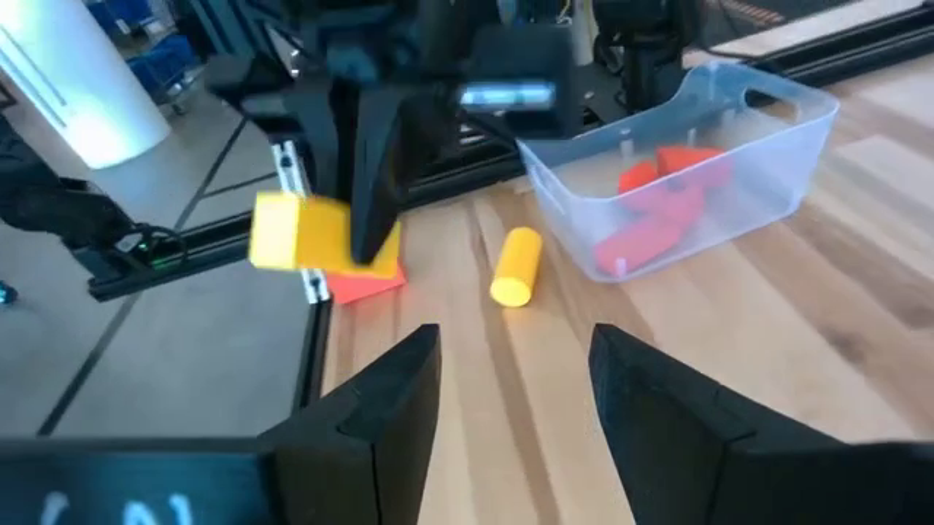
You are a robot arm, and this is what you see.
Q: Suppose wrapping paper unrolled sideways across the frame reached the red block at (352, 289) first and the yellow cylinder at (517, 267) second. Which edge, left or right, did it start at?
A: Left.
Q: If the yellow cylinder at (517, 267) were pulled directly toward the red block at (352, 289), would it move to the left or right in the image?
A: Left.
